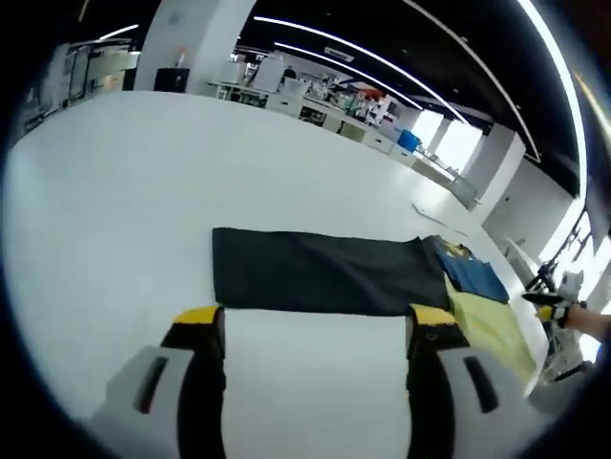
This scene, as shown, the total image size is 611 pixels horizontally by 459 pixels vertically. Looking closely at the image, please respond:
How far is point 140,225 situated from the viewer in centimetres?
15.8

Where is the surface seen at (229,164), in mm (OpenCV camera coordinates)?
(-147, -102, 320)

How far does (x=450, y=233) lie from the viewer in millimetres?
484

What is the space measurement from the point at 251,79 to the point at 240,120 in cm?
179.7

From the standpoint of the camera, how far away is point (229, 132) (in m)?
0.45

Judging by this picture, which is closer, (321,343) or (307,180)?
(321,343)

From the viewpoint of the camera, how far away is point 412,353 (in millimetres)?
78

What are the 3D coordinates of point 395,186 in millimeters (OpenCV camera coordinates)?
(255, -114, 582)

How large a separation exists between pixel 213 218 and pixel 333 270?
0.15m

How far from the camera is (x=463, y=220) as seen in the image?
69.9 cm

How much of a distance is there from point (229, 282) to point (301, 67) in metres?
6.92

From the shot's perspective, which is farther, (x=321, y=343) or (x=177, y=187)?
(x=177, y=187)

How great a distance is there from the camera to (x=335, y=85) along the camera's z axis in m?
4.94

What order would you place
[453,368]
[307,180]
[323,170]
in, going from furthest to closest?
[323,170]
[307,180]
[453,368]

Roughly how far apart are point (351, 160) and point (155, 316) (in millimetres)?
633

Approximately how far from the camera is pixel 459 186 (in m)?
2.51

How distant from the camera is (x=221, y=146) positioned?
1.197 feet

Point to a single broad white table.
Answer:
(123, 211)
